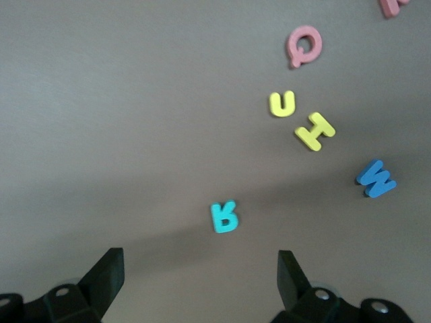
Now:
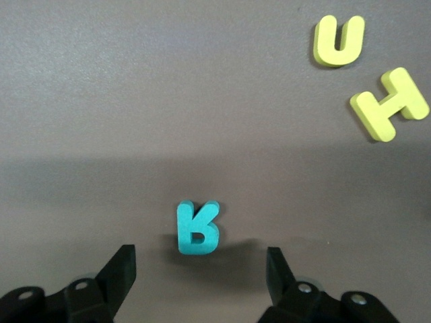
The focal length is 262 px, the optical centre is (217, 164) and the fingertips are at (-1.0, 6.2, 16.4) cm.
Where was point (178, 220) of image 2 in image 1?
[212, 214]
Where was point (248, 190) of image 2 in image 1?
[249, 189]
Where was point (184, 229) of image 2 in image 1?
[216, 219]
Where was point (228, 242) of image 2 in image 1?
[243, 221]
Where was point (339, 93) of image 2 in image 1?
[288, 128]
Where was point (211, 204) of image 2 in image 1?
[230, 202]
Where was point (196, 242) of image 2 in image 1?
[224, 225]
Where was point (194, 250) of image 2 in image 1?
[224, 230]
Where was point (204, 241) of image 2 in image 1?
[229, 223]
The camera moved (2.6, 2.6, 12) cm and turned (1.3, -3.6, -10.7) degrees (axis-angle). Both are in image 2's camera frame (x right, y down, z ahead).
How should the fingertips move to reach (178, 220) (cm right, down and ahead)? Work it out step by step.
Match in image 1: (212, 214)
Lens distortion: small
Corrected for the turn = (212, 214) rotated by (-1.3, 3.6, 10.7) degrees = (219, 220)
Disparity in x = 219 - 178 = 41 px
Pixels from centre = 219 - 217 = 2 px
Depth = (focal length · move right - pixels from centre · move ahead) / disparity = (262 · 2.6 - 2 · 12) / 41 = (681.2 - 24) / 41 = 657.2 / 41 = 16.0 cm
Right of the camera = (x - centre x) · depth / focal length = (178 - 217) · 16.0 / 262 = -2.4 cm
Down from the camera = (y - centre y) · depth / focal length = (220 - 164) · 16.0 / 262 = 3.4 cm
Offset = (right, down, depth) - fingertips = (-2.4, 3.4, 16.0) - (-1.0, 6.2, 16.4) = (-1.4, -2.8, -0.4) cm
Between the fingers? no
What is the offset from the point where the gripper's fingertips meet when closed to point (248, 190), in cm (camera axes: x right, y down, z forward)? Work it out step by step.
Match in image 1: (249, 189)
Lens distortion: small, but there's too little parallax to triangulate reliably
Estimated depth ≈ 16.2 cm
Right of the camera = (x - centre x) · depth / focal length = (248 - 217) · 16.2 / 262 = 1.9 cm
Down from the camera = (y - centre y) · depth / focal length = (190 - 164) · 16.2 / 262 = 1.6 cm
Offset = (right, down, depth) - fingertips = (1.9, 1.6, 16.2) - (-1.0, 6.2, 16.4) = (2.9, -4.6, -0.2) cm
Between the fingers? no
